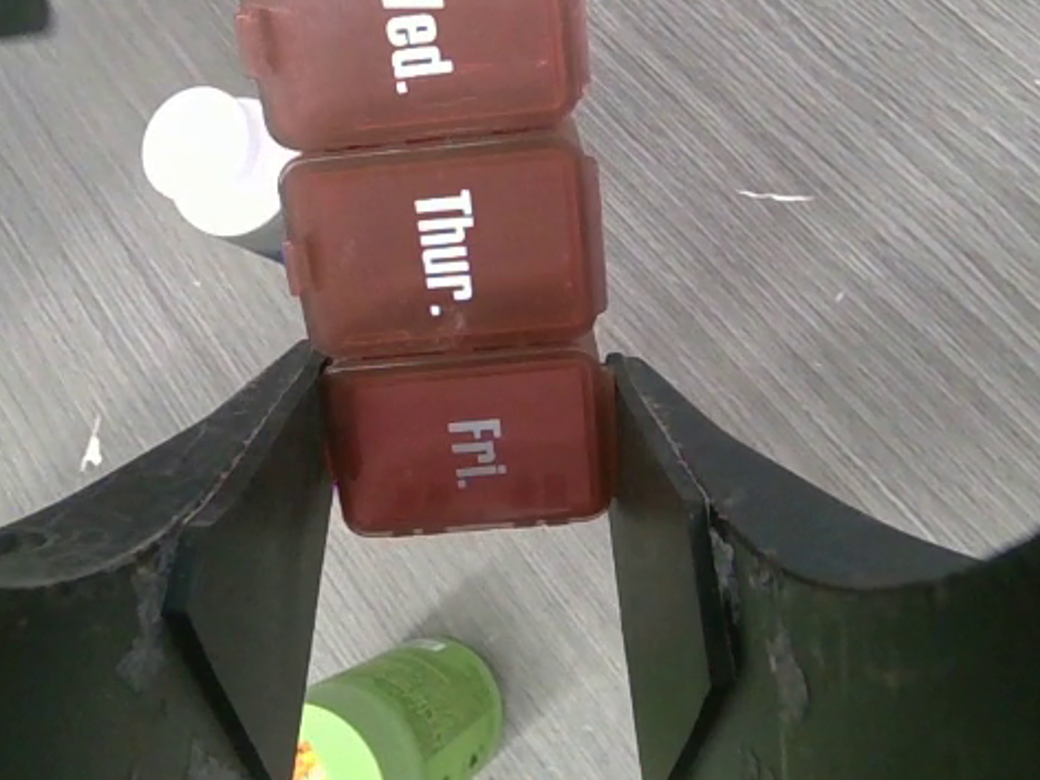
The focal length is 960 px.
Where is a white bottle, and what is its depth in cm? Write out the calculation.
Position in the image: (217, 161)
Edges: (202, 232), (240, 99)
Apparent size = √((240 − 202)² + (232 − 99)²) = 138 px
True size ≈ 4.8 cm
Distance = focal length × true size / apparent size = 960 × 4.8 / 138 = 33.4 cm
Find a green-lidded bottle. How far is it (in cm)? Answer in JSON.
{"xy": [406, 717], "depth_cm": 26.3}
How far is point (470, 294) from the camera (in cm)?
12.2
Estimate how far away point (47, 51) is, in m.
0.452
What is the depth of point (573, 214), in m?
0.118
